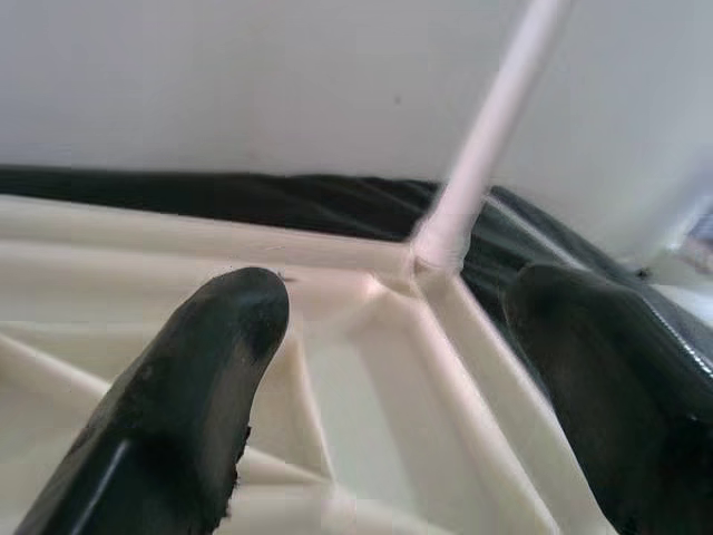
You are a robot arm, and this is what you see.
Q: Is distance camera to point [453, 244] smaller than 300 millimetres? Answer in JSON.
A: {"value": false}
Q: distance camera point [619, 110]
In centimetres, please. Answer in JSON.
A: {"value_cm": 79}
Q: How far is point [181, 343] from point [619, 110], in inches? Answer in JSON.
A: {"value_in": 36}
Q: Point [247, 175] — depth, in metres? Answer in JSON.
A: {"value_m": 0.52}
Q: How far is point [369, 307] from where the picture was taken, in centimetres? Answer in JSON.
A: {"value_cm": 36}
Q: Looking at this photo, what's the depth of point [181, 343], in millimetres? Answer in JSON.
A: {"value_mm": 65}
